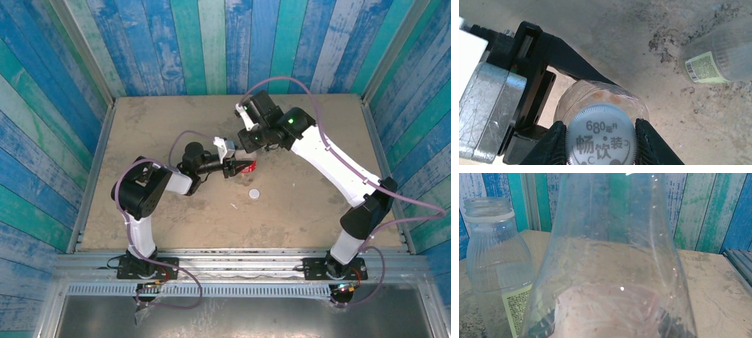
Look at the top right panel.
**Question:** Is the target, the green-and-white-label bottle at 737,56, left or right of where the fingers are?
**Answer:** right

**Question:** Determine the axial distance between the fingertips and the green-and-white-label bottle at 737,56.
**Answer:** 10.9 centimeters

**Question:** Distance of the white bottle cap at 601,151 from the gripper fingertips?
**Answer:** 0.8 centimeters

